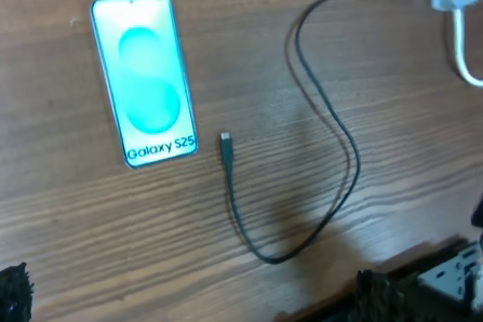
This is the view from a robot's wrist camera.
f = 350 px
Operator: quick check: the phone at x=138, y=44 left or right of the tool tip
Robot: left
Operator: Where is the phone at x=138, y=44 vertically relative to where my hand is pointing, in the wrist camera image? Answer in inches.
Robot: up: 1.2
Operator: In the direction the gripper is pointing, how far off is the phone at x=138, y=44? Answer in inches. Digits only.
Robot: 9.8
